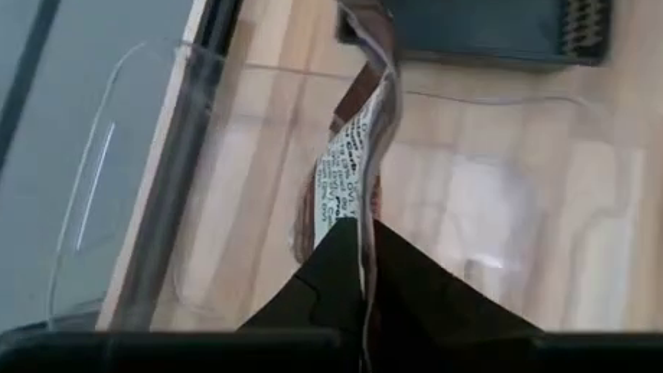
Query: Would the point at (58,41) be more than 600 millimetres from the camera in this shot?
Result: yep
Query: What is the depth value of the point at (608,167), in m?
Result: 0.297
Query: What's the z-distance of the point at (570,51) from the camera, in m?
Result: 0.294
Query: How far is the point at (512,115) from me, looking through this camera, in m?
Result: 0.311
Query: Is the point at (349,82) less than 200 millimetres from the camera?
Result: nope
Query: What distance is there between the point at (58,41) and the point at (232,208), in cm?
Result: 136.5
